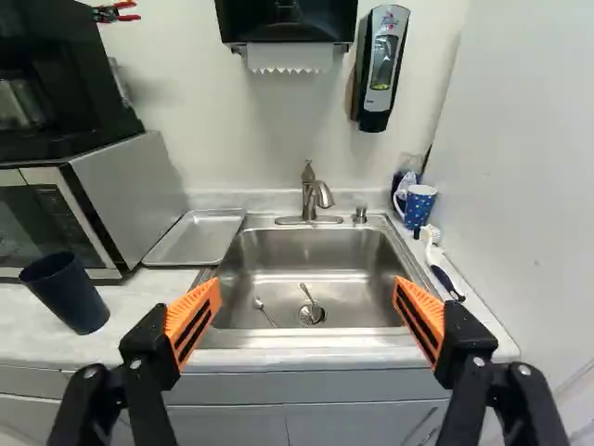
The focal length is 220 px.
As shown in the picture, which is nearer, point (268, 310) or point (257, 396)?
point (257, 396)

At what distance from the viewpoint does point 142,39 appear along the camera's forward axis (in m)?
0.584

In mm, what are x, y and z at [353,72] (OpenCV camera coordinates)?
(142, -470, 640)

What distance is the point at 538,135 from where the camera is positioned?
0.365 meters

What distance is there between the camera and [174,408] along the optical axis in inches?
18.95

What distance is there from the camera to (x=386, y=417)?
508mm

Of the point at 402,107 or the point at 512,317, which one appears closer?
the point at 512,317

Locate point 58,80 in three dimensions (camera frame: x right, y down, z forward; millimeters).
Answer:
(-486, -300, 410)

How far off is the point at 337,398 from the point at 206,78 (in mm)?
899

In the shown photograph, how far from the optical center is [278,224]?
2.533 ft

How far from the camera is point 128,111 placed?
58.1 cm

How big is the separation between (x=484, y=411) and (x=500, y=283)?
0.493m

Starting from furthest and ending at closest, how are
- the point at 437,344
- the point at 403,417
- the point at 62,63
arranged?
the point at 403,417, the point at 62,63, the point at 437,344

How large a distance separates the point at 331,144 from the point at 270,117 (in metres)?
0.219

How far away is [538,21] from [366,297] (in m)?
0.738

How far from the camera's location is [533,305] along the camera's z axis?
375 millimetres

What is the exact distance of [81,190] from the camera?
1.383 feet
